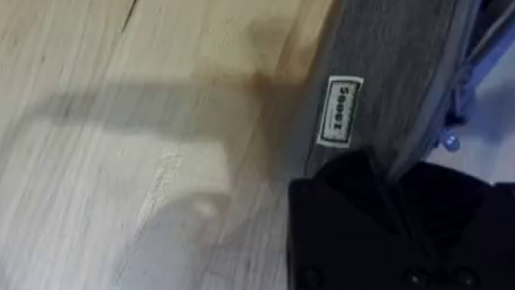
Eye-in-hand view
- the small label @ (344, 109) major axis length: 3cm.
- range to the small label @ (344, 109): 20cm.
